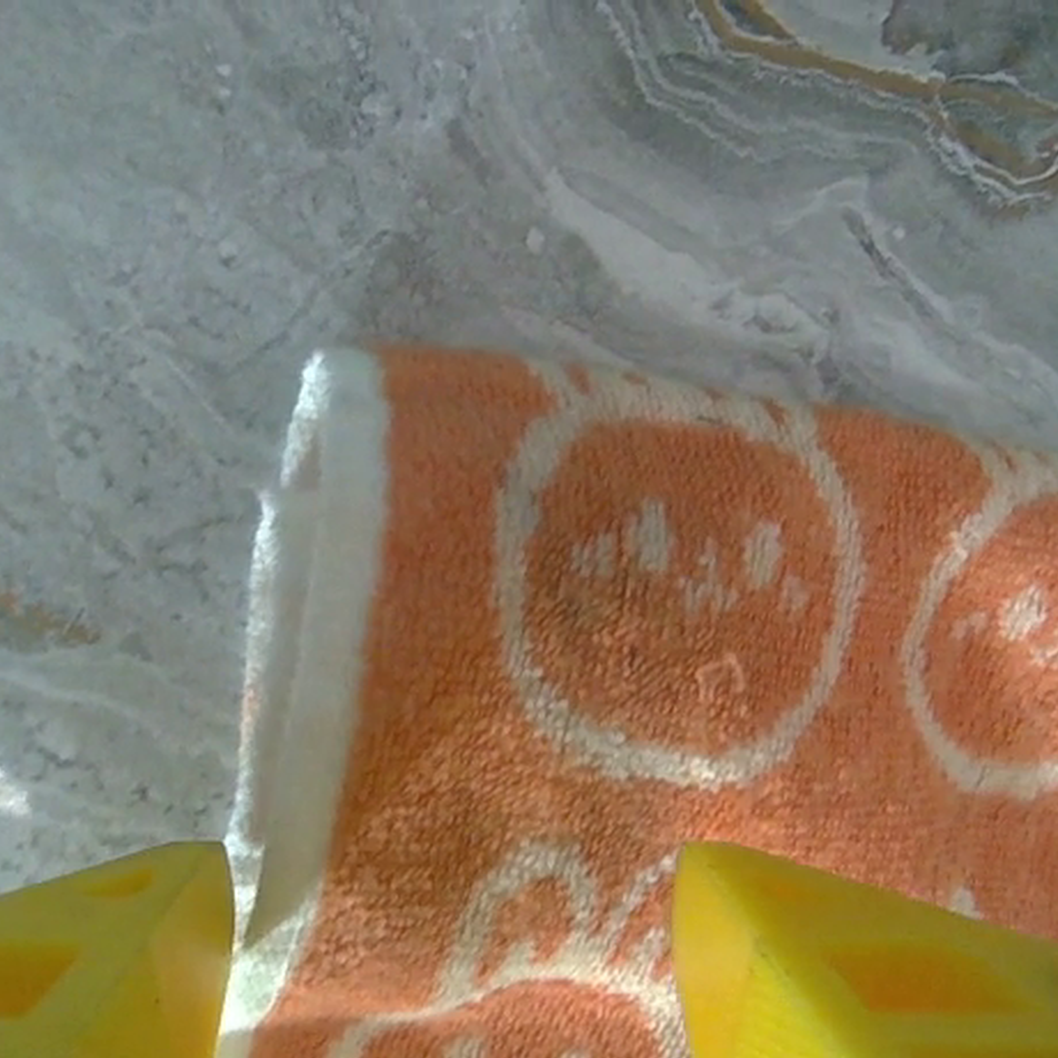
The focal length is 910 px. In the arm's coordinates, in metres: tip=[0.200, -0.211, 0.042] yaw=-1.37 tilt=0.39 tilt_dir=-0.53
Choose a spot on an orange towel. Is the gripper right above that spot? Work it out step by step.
Orange towel: at (704, 599)
Going straight down, the gripper lands at: (434, 860)
Error right in the image ≈ 0.033 m
Error up in the image ≈ 0.027 m
Image right, in the arm's axes = (cos(yaw), sin(yaw)) = (cos(-1.37), sin(-1.37)) = (0.199, -0.980)
Image up, in the arm's axes = (-sin(yaw), cos(yaw)) = (0.980, 0.199)
Move = error right × image right + error up × image up = 0.033 × (0.199, -0.980) + 0.027 × (0.980, 0.199) = (0.033, -0.027) m
Target = tip + move = (0.200, -0.211) + (0.033, -0.027) = (0.233, -0.238) m
Distance to move = √(0.033² + (-0.027)²) = 0.043 m
Lined up (within 0.02 m)? 0.043 ≥ 0.02, so no
